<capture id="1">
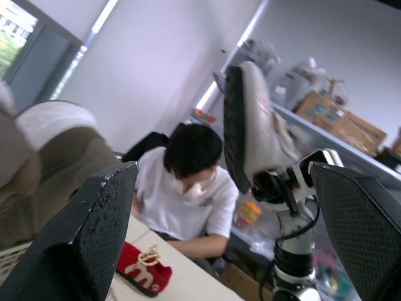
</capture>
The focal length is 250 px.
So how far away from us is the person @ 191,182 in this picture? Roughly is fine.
93 cm.
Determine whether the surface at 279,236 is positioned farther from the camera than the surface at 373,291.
Yes.
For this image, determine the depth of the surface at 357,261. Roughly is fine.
7 cm.
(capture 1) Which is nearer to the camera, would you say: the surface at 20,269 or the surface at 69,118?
The surface at 20,269.
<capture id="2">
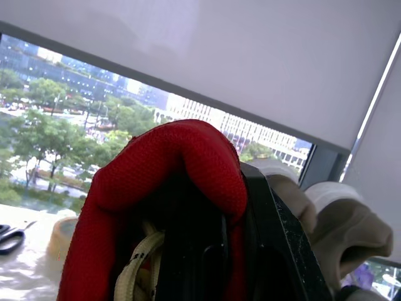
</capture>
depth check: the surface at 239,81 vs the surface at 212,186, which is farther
The surface at 239,81.
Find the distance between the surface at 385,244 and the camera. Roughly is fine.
24 cm.
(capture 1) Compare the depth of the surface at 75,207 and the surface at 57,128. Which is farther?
The surface at 57,128.
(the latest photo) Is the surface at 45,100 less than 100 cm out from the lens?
Yes.
